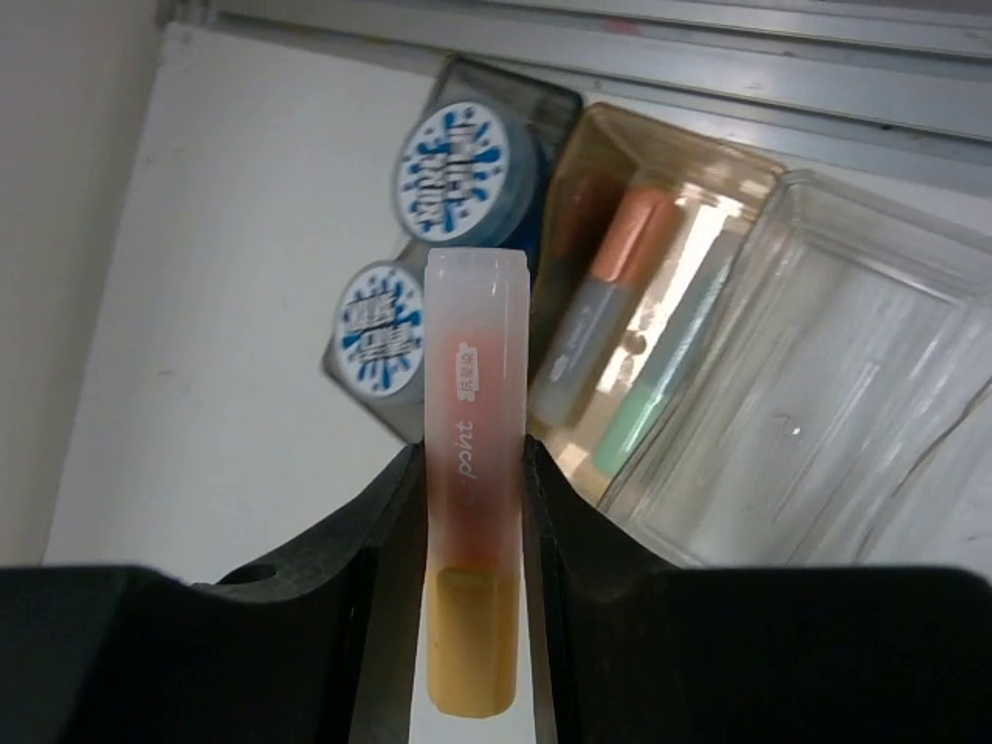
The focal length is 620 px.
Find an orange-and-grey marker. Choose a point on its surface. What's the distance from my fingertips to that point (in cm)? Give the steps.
Where the fingertips would meet: at (477, 456), depth: about 14.9 cm
Orange-and-grey marker: at (613, 287), depth: about 26.8 cm
Forward = object depth - fingertip depth = 26.8 - 14.9 = 11.9 cm
Right of the fingertips: about 5.5 cm
Down from the fingertips: about -5.8 cm
Total distance = sqrt(forward^2 + right^2 + down^2) = sqrt(11.9^2 + 5.5^2 + (-5.8)^2) = 14.3 cm
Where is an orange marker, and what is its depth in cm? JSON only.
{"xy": [467, 388], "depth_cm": 13.4}
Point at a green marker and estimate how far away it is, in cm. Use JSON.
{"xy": [671, 380], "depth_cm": 26.3}
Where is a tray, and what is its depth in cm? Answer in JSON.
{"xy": [868, 467], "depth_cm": 23.6}
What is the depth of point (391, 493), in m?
0.108
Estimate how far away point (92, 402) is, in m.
0.544
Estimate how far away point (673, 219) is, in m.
0.261
